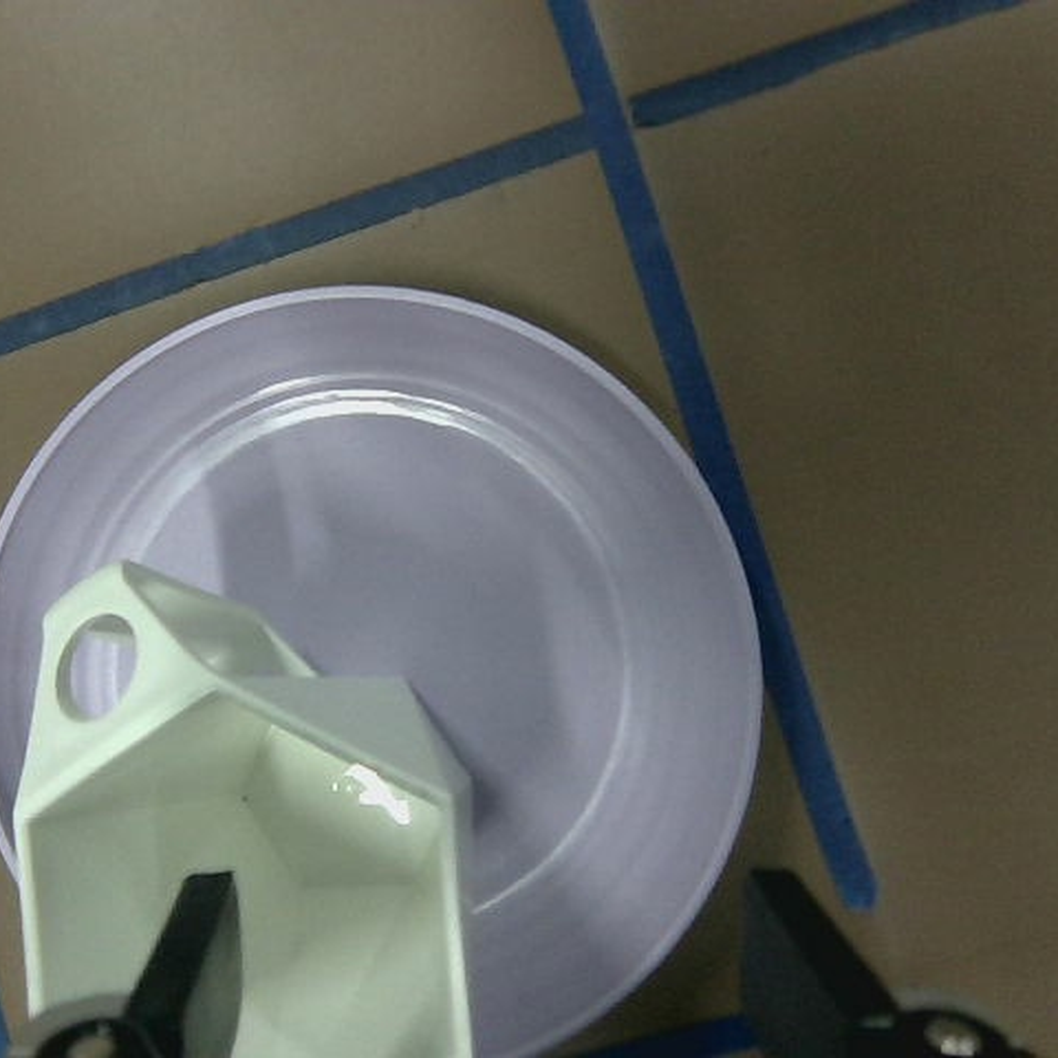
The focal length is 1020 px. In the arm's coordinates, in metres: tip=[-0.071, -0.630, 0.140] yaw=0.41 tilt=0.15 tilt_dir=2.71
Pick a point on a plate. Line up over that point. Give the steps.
Plate: pixel (444, 501)
Going straight down, the gripper lands at: (509, 735)
Gap right in the image ≈ -0.018 m
Gap up in the image ≈ 0.068 m
Image right, in the arm's axes = (cos(yaw), sin(yaw)) = (cos(0.41), sin(0.41)) = (0.917, 0.399)
Image up, in the arm's axes = (-sin(yaw), cos(yaw)) = (-0.399, 0.917)
Move = gap right × image right + gap up × image up = -0.018 × (0.917, 0.399) + 0.068 × (-0.399, 0.917) = (-0.044, 0.055) m
Target = tip + move = (-0.071, -0.630) + (-0.044, 0.055) = (-0.115, -0.575) m
Length of the move = √((-0.044)² + 0.055²) = 0.070 m
Lined up before the move (within 0.02 m)? 0.070 ≥ 0.02, so no
